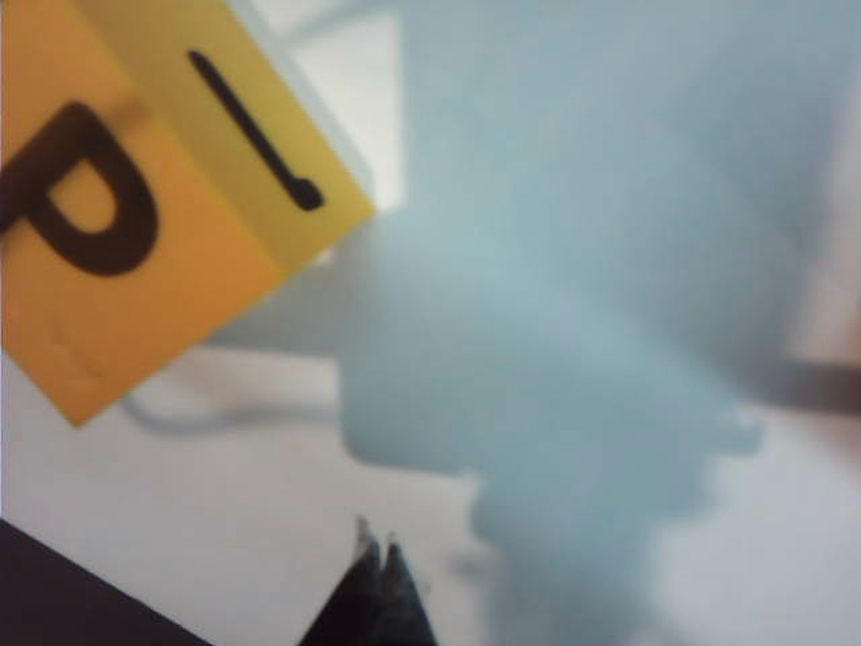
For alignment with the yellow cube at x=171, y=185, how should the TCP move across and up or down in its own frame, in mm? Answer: It's 30 millimeters to the left and 52 millimeters up in the gripper's frame.
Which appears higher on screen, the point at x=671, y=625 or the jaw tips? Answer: The jaw tips are higher in the picture.
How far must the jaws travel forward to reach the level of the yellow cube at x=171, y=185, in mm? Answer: 22 millimeters.
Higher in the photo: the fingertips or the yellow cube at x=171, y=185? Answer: The yellow cube at x=171, y=185 is higher in the photo.
